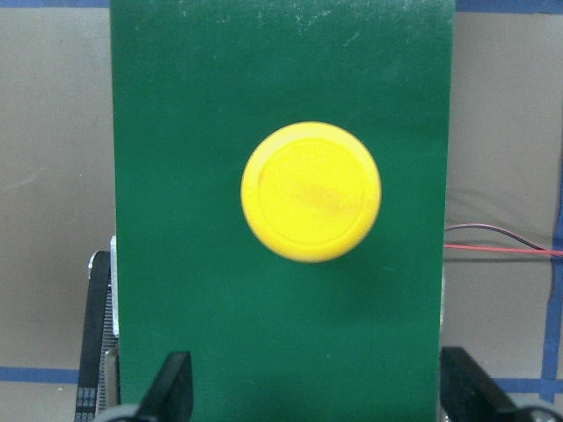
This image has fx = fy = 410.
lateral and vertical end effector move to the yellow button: left by 0.2 centimetres, up by 6.8 centimetres
